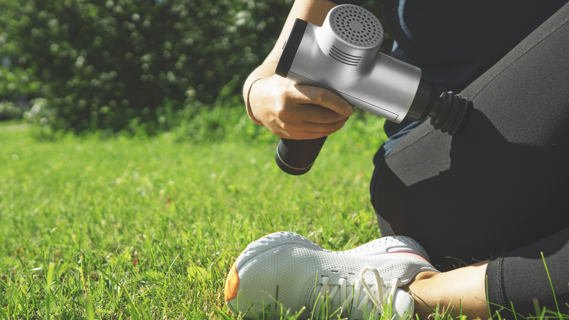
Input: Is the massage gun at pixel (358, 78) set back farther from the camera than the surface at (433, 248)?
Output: no
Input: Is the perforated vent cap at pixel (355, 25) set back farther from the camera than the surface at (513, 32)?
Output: no
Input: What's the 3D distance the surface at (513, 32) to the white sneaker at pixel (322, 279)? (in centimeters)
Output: 43.5
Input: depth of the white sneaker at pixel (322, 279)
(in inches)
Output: 23.6
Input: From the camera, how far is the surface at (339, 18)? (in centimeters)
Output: 56.5
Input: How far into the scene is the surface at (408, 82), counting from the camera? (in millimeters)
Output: 583
